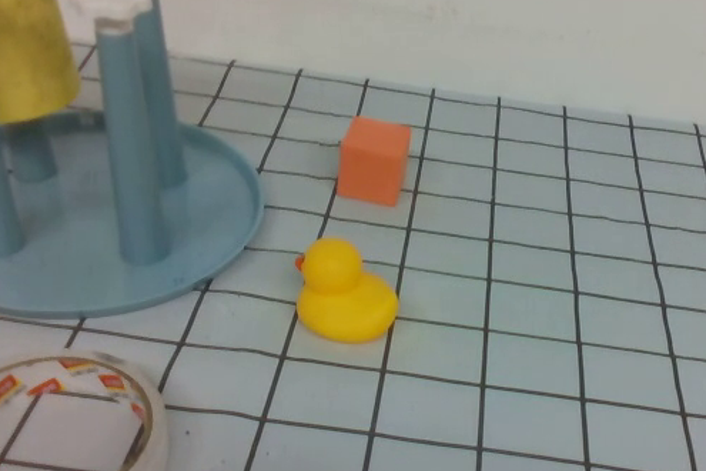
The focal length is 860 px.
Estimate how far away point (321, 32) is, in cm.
59.8
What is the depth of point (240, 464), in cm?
36.3
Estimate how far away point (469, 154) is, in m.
0.56
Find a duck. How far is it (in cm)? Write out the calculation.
Position in the image: (347, 304)
Edges: (302, 255), (376, 339)
Size in the image = √((376 - 302)² + (339 - 255)²) = 112 px
Actual size ≈ 5.4 cm
Distance from the camera = focal length · actual size / size in the image = 860 · 5.4 / 112 = 41.5 cm
